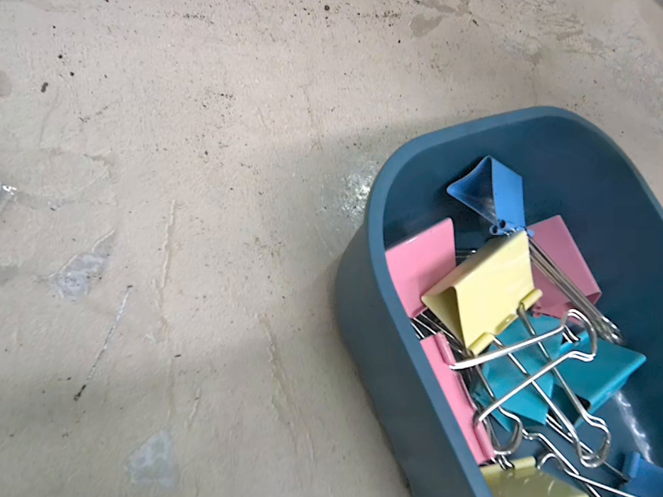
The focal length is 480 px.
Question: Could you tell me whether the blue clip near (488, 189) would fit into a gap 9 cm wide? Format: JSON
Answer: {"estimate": true}

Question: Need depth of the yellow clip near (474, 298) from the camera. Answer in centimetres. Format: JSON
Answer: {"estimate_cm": 20.4}

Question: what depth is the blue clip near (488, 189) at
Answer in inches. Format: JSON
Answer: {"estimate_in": 8.4}

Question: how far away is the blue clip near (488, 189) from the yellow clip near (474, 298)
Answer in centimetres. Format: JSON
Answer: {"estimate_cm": 4.7}

